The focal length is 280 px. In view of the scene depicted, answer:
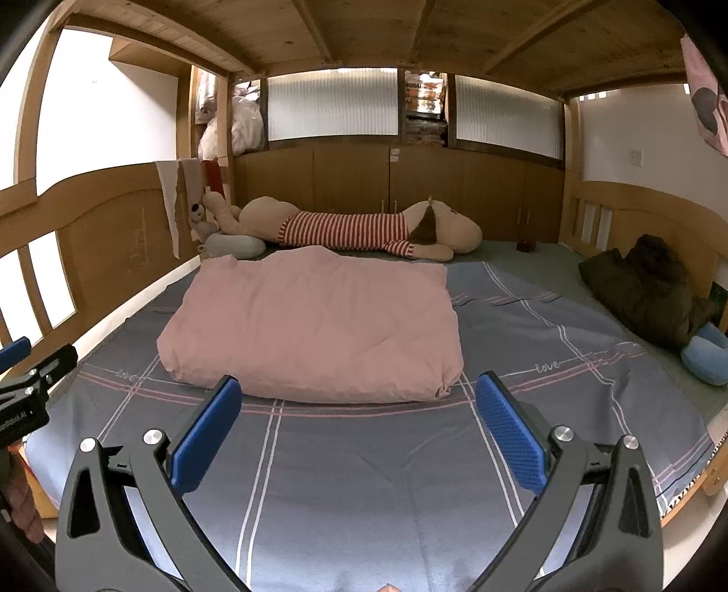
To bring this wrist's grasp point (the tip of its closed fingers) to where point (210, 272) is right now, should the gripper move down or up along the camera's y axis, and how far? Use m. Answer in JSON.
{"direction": "up", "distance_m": 0.091}

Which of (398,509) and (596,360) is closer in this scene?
(398,509)

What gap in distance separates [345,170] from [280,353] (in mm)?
1175

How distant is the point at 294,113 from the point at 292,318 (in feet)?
4.389

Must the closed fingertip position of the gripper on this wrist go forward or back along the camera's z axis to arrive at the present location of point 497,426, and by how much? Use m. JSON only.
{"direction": "back", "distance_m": 0.041}

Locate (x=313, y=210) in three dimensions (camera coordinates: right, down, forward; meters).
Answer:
(-0.242, -0.441, 1.396)

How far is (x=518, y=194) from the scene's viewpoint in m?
1.313

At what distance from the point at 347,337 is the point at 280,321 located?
4.27 inches

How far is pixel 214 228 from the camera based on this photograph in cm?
111.5

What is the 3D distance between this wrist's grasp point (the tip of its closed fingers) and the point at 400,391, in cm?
26.9

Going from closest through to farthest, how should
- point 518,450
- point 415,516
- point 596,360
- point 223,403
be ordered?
point 518,450 → point 223,403 → point 415,516 → point 596,360

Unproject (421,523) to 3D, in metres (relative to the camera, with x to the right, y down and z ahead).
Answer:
(0.068, 0.258, 0.234)

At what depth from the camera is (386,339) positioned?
418 millimetres

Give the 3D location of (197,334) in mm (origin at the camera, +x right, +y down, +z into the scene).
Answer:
(-277, 65, 417)

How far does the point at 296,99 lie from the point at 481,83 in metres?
1.019

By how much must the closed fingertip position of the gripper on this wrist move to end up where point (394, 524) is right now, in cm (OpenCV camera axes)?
(3.7, 22.0, 10.7)

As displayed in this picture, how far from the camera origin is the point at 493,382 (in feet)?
0.321

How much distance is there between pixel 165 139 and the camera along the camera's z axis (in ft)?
6.405

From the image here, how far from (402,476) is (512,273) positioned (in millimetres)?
866

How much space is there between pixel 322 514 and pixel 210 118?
1.749 meters

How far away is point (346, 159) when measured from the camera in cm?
129.5

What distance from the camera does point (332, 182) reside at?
1341mm

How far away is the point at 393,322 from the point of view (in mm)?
451

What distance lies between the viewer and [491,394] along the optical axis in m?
0.096

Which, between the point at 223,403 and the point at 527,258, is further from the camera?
the point at 527,258

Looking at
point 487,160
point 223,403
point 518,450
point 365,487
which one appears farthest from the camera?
point 487,160

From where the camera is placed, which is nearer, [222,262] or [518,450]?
[518,450]
